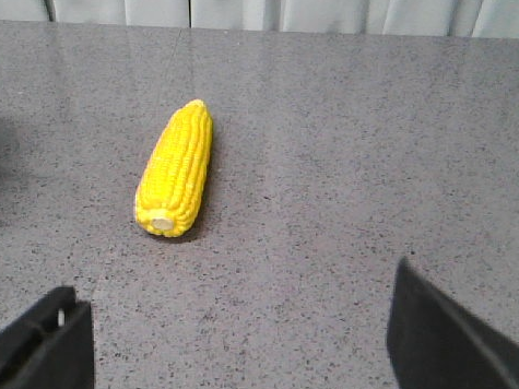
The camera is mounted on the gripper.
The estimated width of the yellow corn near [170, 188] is 2 inches.
